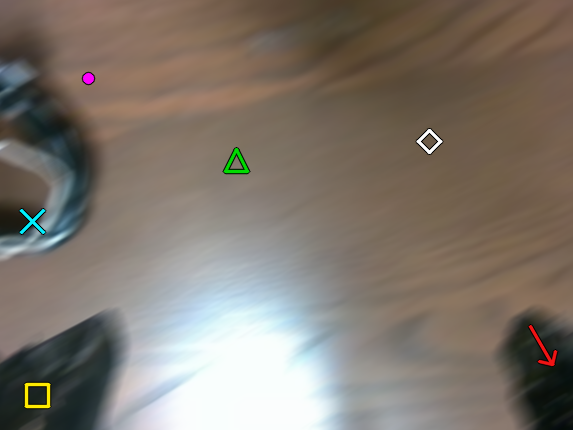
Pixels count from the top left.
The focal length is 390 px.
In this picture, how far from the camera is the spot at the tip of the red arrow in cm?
Seen from the camera, the spot at the tip of the red arrow lies at a depth of 7.6 centimetres.
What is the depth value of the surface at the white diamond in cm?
The camera sees the surface at the white diamond at a depth of 28.2 centimetres.
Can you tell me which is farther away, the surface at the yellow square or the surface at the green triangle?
Between the surface at the yellow square and the surface at the green triangle, the one lying at greater depth is the surface at the green triangle.
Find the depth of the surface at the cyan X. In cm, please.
The surface at the cyan X is at a depth of 29.8 centimetres.
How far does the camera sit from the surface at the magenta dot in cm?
Seen from the camera, the surface at the magenta dot lies at a depth of 28.8 centimetres.
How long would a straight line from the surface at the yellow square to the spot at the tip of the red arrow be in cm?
The vector from the surface at the yellow square to the spot at the tip of the red arrow has a length of 9.7 centimetres.
